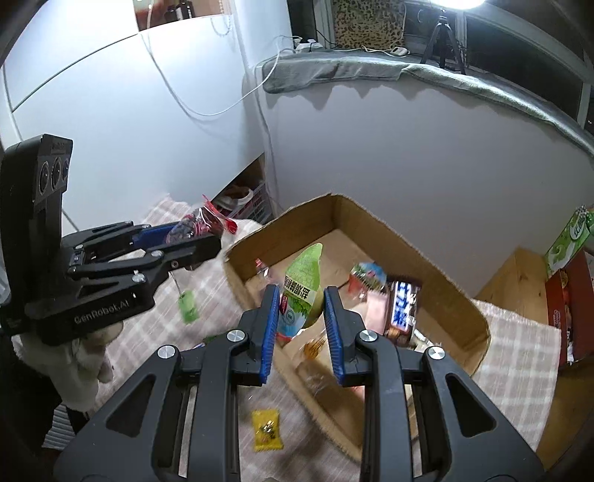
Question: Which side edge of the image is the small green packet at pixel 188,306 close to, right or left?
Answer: left

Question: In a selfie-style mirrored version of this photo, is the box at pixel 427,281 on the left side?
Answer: yes

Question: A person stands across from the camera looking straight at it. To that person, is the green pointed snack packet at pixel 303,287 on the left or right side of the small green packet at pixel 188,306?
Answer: left

